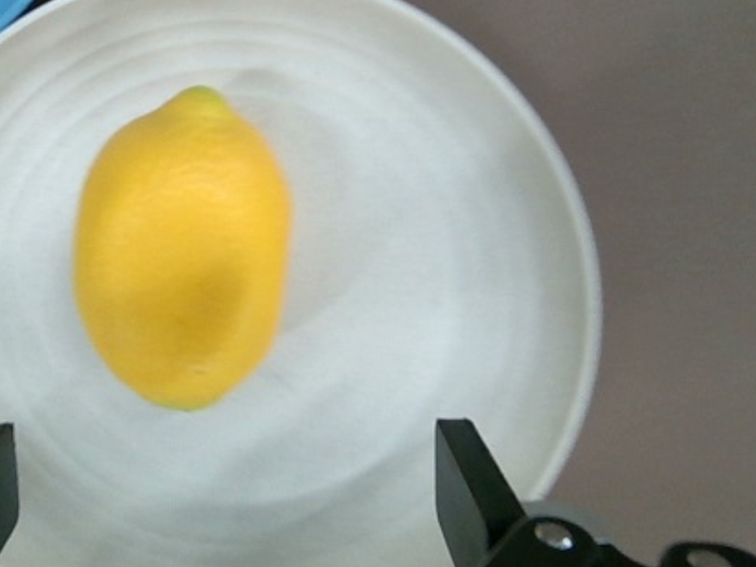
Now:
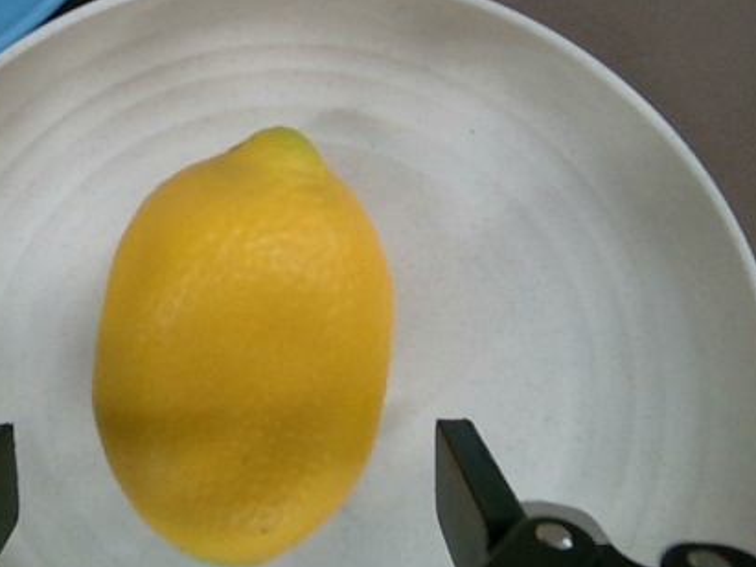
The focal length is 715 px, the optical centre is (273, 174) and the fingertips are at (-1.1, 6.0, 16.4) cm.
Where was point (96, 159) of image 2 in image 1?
[68, 119]
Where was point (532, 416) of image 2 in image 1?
[421, 300]
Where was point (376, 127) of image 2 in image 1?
[283, 81]
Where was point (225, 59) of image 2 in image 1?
[161, 36]
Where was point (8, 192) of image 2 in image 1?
[1, 149]
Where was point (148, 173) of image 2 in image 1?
[109, 127]
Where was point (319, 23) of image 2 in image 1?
[231, 3]
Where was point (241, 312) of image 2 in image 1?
[172, 220]
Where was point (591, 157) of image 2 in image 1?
[449, 96]
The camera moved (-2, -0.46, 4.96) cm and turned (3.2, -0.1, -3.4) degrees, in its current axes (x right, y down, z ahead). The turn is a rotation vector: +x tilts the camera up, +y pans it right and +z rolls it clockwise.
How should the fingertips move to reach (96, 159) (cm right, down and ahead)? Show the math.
Match in image 1: (68, 119)
Lens distortion: small
Corrected for the turn = (68, 119) rotated by (-3.2, 0.1, 3.4) degrees = (72, 147)
Parallax in x = 72 - 96 = -24 px
Pixels from centre = 72 - 273 = -201 px
Depth = (focal length * move right - pixels from centre * move ahead) / parallax = (715 * (-2) - (-201) * 4.96) / (-24) = (-1430 - (-996.96)) / (-24) = -433.04 / (-24) = 18.0 cm
Right of the camera = (x - centre x) * depth / focal length = (96 - 273) * 18.0 / 715 = -4.5 cm
Down from the camera = (y - centre y) * depth / focal length = (159 - 174) * 18.0 / 715 = -0.4 cm
Offset = (right, down, depth) - fingertips = (-4.5, -0.4, 18.0) - (-1.1, 6.0, 16.4) = (-3.4, -6.4, 1.6) cm
Between the fingers? no
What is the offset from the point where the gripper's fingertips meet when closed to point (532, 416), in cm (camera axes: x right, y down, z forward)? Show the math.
Match in image 1: (421, 300)
Lens distortion: small
Corrected for the turn = (421, 300) rotated by (-3.2, 0.1, 3.4) degrees = (415, 350)
Parallax in x = 415 - 532 = -117 px
Pixels from centre = 415 - 273 = 142 px
Depth = (focal length * move right - pixels from centre * move ahead) / parallax = (715 * (-2) - 142 * 4.96) / (-117) = (-1430 - 704.32) / (-117) = -2134.32 / (-117) = 18.2 cm
Right of the camera = (x - centre x) * depth / focal length = (532 - 273) * 18.2 / 715 = 6.6 cm
Down from the camera = (y - centre y) * depth / focal length = (416 - 174) * 18.2 / 715 = 6.2 cm
Offset = (right, down, depth) - fingertips = (6.6, 6.2, 18.2) - (-1.1, 6.0, 16.4) = (7.7, 0.2, 1.8) cm
Between the fingers? no
